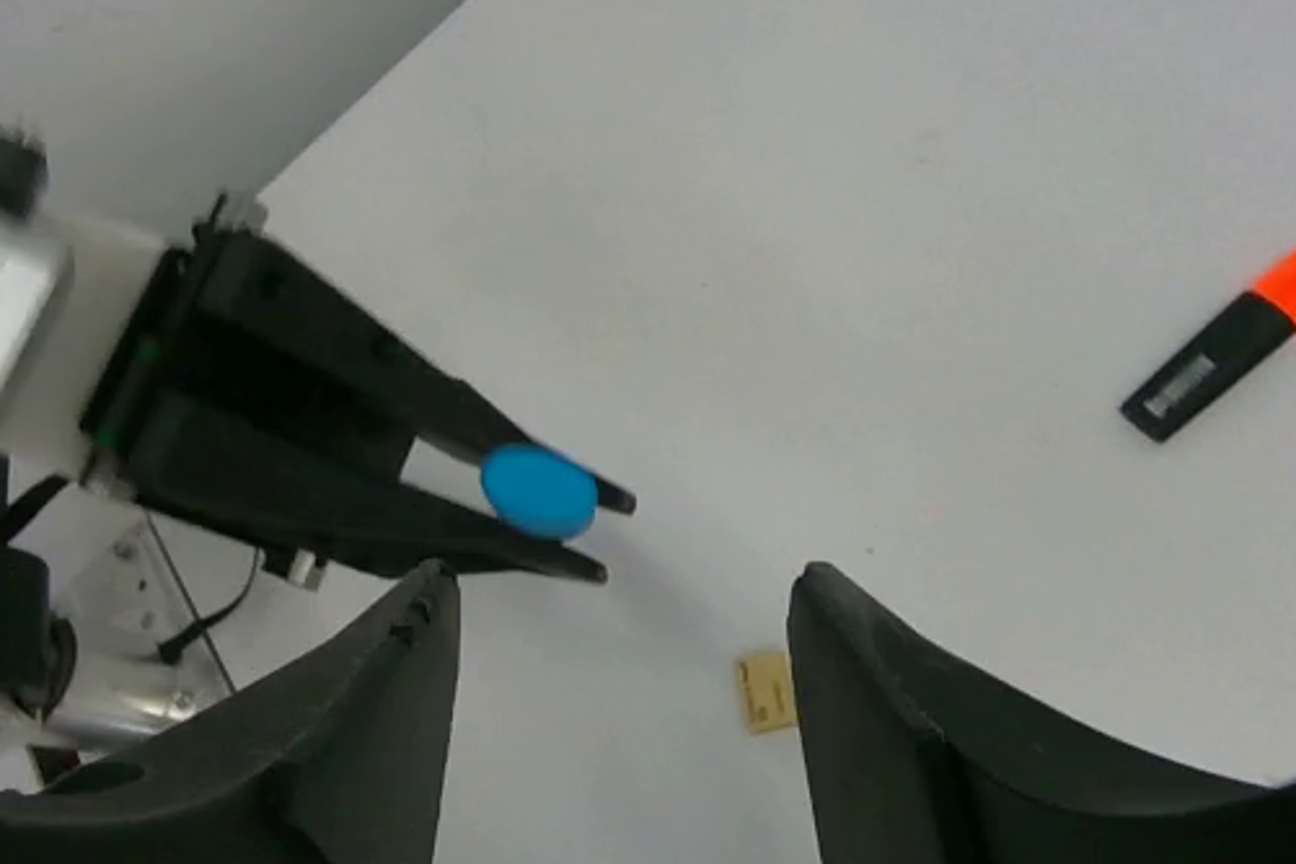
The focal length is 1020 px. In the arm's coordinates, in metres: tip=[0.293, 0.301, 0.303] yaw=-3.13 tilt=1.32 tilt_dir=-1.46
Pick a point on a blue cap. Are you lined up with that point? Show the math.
Blue cap: pixel (541, 492)
Going straight down, the gripper lands at: (902, 807)
Error right in the picture ≈ -0.038 m
Error up in the picture ≈ 0.039 m
Picture right, in the arm's axes = (cos(yaw), sin(yaw)) = (cos(-3.13), sin(-3.13)) = (-1.000, -0.012)
Picture up, in the arm's axes = (-sin(yaw), cos(yaw)) = (0.012, -1.000)
Move = error right × picture right + error up × picture up = -0.038 × (-1.000, -0.012) + 0.039 × (0.012, -1.000) = (0.038, -0.039) m
New position = tip + move = (0.293, 0.301) + (0.038, -0.039) = (0.331, 0.262) m
Length of the move = √(0.038² + (-0.039)²) = 0.054 m
Lined up (within 0.02 m)? 0.054 ≥ 0.02, so no
